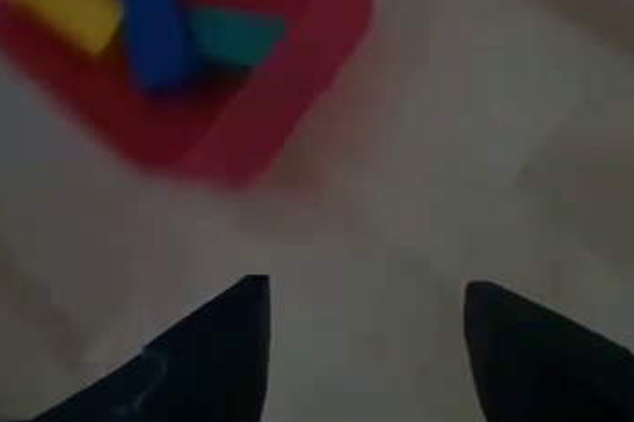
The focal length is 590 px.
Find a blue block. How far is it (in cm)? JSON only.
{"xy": [161, 51], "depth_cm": 25.0}
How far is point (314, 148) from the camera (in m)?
0.255
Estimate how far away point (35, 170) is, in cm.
28.5
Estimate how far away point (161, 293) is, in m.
0.258
